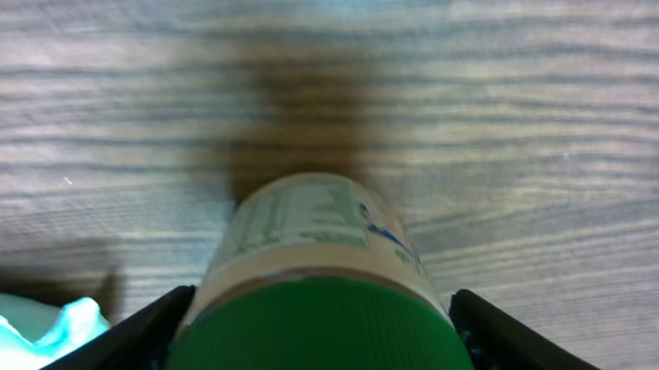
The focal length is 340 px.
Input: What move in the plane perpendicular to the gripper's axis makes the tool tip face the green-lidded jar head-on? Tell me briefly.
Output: That's 0.2 cm to the left and 2.6 cm up.
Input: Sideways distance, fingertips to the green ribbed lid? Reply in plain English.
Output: Roughly 0.3 cm to the right for the green ribbed lid.
